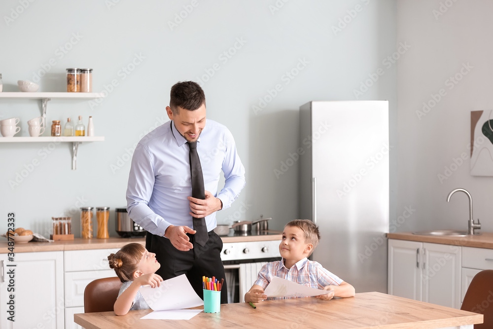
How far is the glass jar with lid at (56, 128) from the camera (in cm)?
361.0
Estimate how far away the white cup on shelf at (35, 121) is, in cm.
352.3
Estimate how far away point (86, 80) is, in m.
3.643
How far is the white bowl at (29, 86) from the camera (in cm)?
352.5
